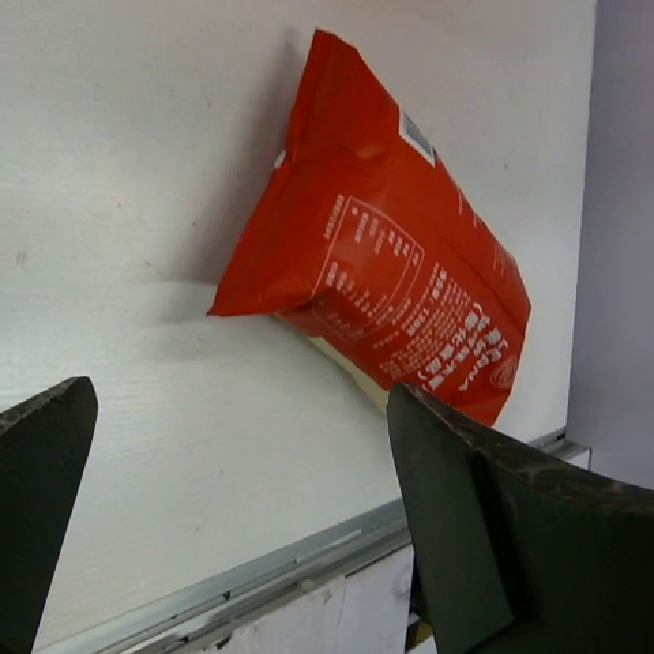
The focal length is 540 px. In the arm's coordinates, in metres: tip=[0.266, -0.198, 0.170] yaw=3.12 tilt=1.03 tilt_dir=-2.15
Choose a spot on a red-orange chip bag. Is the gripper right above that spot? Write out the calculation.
Red-orange chip bag: pixel (364, 245)
Where the gripper would land: (50, 349)
Gap right in the image ≈ 0.130 m
Gap up in the image ≈ 0.052 m
Image right, in the arm's axes = (cos(yaw), sin(yaw)) = (cos(3.12), sin(3.12)) = (-1.000, 0.022)
Image up, in the arm's axes = (-sin(yaw), cos(yaw)) = (-0.022, -1.000)
Move = gap right * image right + gap up * image up = 0.130 * (-1.000, 0.022) + 0.052 * (-0.022, -1.000) = (-0.131, -0.049) m
New position = tip + move = (0.266, -0.198) + (-0.131, -0.049) = (0.135, -0.247) m
Length of the move = sqrt((-0.131)^2 + (-0.049)^2) = 0.140 m
Lined up (within 0.02 m)? 0.140 >= 0.02, so no
